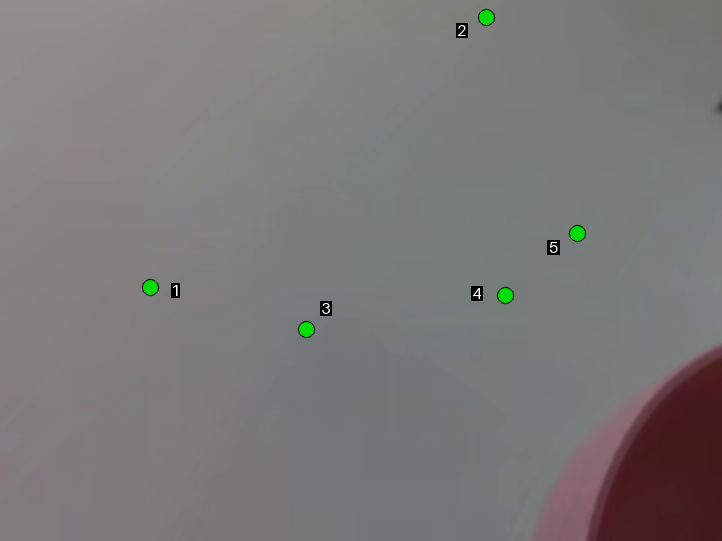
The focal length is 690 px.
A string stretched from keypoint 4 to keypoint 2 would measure 19.9 cm.
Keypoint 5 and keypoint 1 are 25.9 cm apart.
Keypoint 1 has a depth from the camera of 37.3 cm.
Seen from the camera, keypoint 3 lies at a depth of 38.1 cm.
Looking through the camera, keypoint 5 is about 43.2 cm away.
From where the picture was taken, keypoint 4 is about 40.9 cm away.
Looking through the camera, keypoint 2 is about 47.2 cm away.
